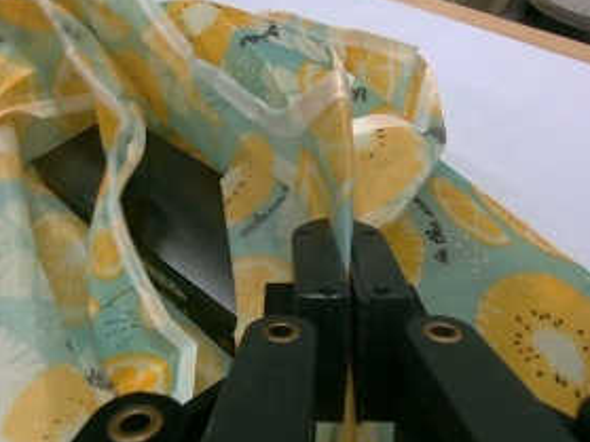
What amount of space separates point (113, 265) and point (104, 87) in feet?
0.249

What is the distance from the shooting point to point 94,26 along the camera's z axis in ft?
0.629

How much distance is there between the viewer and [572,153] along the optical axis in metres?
0.289

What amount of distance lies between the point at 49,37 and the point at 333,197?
152 mm

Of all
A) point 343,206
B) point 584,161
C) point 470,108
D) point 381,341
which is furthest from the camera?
point 470,108

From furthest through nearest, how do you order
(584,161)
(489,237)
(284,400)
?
1. (584,161)
2. (489,237)
3. (284,400)

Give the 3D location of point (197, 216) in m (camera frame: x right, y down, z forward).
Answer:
(-0.038, -0.002, 0.179)

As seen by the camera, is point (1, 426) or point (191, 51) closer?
point (1, 426)

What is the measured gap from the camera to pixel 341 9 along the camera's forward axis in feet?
1.406

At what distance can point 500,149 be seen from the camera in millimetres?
292

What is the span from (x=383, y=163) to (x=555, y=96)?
0.812 ft

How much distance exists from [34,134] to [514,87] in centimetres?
31.5

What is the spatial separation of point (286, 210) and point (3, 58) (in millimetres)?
141

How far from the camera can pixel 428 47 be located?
37.9 cm

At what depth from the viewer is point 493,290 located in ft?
0.427

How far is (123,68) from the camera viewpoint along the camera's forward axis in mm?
196

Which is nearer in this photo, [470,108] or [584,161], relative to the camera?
[584,161]

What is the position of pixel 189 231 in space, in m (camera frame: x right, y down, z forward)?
(-0.040, 0.004, 0.174)

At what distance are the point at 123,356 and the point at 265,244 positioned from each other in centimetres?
6.0

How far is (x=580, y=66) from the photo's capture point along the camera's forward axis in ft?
1.184

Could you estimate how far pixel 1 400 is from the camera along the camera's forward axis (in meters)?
0.120

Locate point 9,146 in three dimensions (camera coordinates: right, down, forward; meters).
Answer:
(-0.117, -0.030, 0.187)

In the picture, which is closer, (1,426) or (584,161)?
(1,426)
